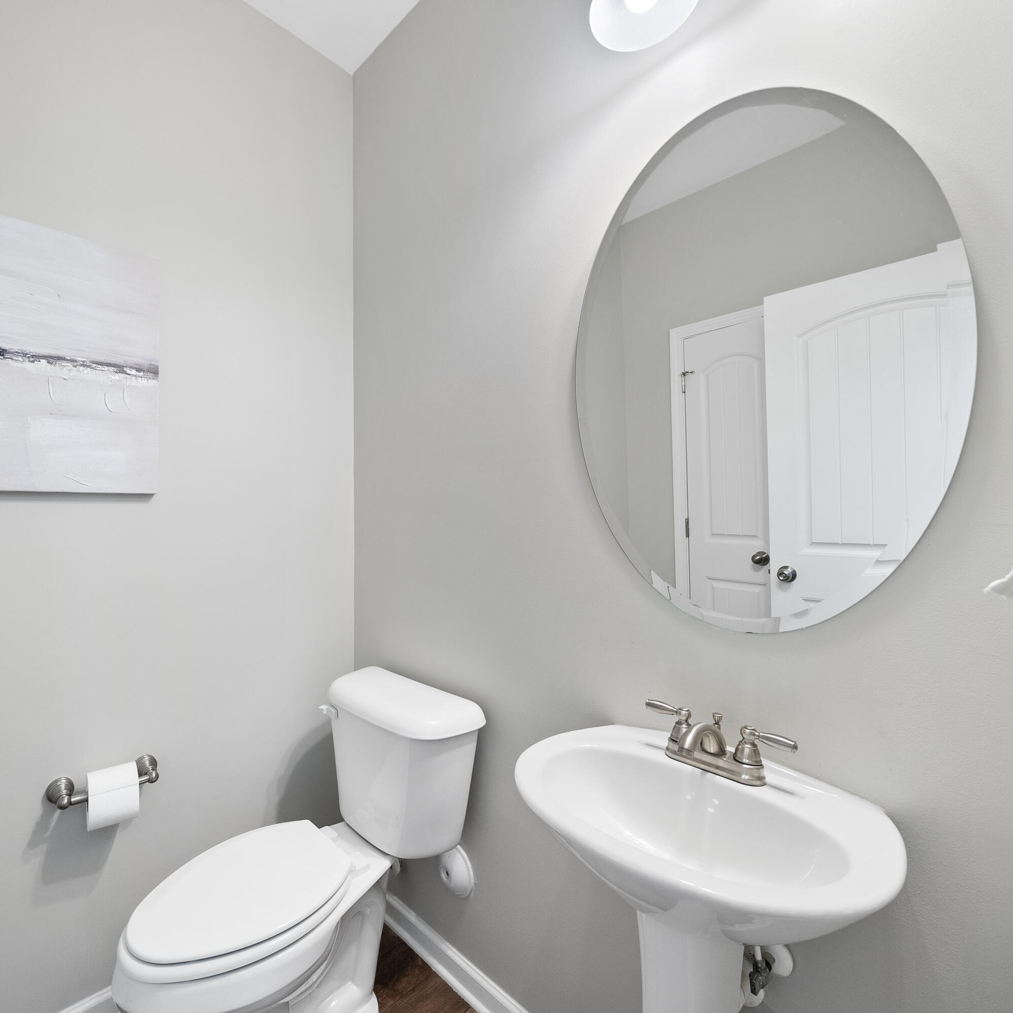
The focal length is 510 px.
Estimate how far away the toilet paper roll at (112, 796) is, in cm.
119.0
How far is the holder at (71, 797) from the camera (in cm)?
120.6
